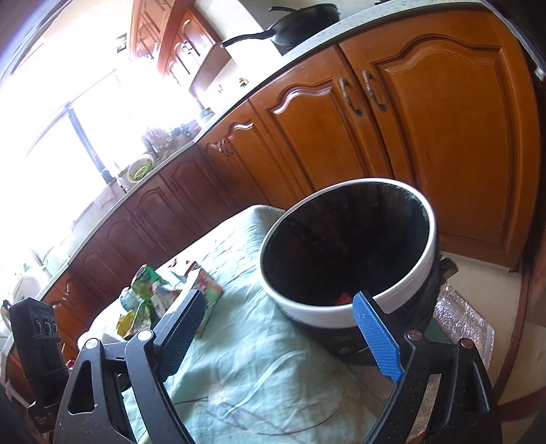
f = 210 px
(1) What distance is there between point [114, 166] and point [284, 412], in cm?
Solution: 222.8
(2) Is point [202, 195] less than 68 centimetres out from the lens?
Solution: no
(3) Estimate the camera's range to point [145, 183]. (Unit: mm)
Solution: 1295
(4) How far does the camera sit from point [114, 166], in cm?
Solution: 148.5
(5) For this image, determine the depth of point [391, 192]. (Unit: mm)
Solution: 239
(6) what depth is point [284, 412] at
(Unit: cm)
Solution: 12.1
